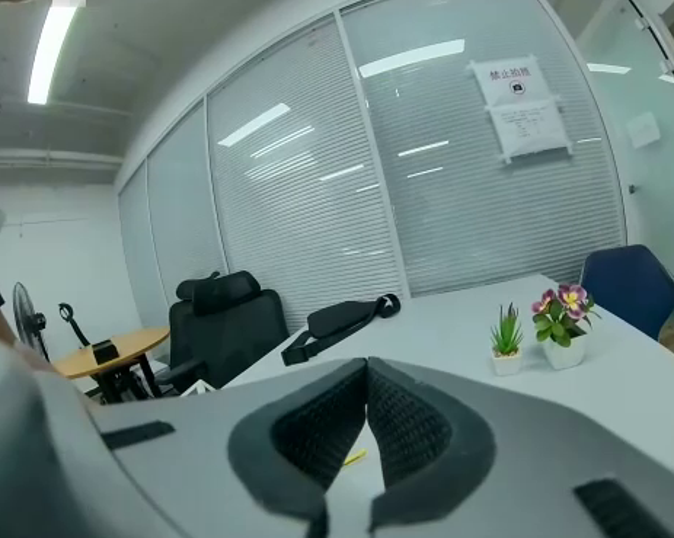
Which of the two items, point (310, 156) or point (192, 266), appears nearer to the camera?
point (310, 156)

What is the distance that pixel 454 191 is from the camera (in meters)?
0.773

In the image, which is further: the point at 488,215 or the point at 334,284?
the point at 334,284

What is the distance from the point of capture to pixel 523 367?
304mm

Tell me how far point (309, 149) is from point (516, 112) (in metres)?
0.945

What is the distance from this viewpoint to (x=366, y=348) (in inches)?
23.73

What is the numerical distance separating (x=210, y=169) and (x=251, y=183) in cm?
40.5

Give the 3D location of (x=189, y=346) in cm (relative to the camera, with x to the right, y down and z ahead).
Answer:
(-68.5, 36.3, 92.3)

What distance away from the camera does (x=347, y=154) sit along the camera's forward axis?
3.031 feet

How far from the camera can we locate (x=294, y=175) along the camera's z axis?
105.1 cm

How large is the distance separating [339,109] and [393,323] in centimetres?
97.5

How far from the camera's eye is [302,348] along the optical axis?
2.057 feet

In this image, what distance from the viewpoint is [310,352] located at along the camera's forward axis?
63.9 cm

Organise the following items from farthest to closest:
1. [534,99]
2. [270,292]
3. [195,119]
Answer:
1. [195,119]
2. [270,292]
3. [534,99]

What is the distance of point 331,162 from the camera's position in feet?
3.154

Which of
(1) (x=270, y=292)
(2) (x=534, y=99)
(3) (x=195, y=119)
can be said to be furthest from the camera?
(3) (x=195, y=119)

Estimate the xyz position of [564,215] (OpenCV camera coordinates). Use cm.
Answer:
(90.3, -20.3, 59.2)

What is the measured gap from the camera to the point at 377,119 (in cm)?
84.0

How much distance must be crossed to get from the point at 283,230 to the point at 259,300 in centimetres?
38.7

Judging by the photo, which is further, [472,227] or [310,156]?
[310,156]

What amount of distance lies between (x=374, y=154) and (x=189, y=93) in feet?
5.544

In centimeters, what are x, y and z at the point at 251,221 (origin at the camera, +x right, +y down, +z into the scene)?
(-49.5, -26.4, 121.9)

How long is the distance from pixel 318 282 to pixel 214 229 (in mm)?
812
